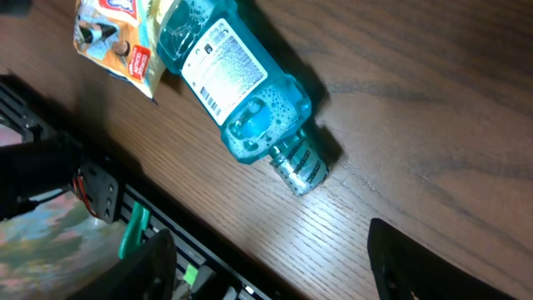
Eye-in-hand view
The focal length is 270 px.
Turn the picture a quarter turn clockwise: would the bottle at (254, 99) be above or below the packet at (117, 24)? below
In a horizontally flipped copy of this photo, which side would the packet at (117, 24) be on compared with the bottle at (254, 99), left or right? right
